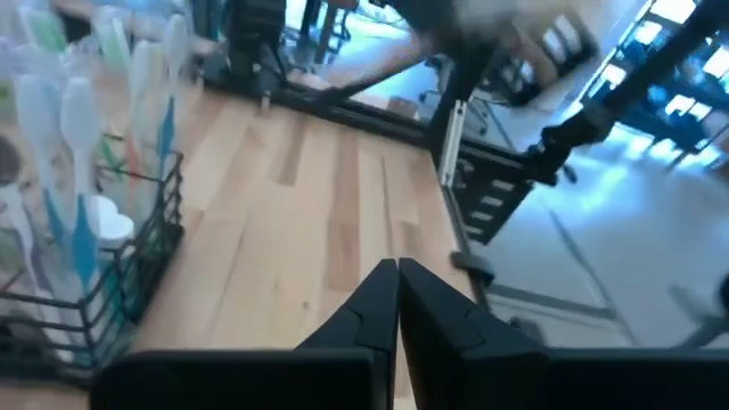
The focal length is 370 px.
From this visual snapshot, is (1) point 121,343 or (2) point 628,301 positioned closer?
(1) point 121,343

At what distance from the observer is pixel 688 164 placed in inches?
187.97

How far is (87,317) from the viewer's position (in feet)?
0.658

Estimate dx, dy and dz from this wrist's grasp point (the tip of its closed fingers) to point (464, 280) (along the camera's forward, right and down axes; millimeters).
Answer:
(345, 110, 70)

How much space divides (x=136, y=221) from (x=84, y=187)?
0.377 ft

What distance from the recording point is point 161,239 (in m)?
0.297

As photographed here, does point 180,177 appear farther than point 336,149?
No

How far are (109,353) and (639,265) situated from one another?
9.648 ft

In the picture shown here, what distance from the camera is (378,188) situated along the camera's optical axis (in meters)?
0.547

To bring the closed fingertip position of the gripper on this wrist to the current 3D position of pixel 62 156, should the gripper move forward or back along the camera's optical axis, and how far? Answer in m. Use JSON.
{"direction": "forward", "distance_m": 0.063}

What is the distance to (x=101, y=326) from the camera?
0.726ft

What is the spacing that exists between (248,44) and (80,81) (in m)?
0.476

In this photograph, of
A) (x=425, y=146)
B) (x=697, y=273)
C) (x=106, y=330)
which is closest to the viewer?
(x=106, y=330)

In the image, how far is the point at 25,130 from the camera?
16.8cm

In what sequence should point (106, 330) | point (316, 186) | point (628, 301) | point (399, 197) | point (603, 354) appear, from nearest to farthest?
point (603, 354)
point (106, 330)
point (316, 186)
point (399, 197)
point (628, 301)

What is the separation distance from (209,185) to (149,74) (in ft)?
0.715

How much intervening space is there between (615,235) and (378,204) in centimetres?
276.2

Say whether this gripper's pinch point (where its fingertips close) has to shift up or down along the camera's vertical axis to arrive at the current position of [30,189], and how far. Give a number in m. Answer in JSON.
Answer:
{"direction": "up", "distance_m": 0.028}

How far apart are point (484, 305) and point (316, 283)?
0.202 m

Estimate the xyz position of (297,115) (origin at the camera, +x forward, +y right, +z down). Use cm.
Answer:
(63.6, -11.9, -16.0)

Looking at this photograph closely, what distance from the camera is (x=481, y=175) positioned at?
28.84 inches

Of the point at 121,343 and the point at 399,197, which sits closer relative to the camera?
the point at 121,343

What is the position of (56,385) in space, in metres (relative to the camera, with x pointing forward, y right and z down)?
(0.241, -0.205, 0.117)

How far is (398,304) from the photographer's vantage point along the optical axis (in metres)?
0.078

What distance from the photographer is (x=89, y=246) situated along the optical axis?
7.52 inches

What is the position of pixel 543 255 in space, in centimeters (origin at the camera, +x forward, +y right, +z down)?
(213.2, 102.7, 27.4)

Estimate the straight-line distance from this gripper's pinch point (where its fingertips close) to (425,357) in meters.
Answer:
0.035
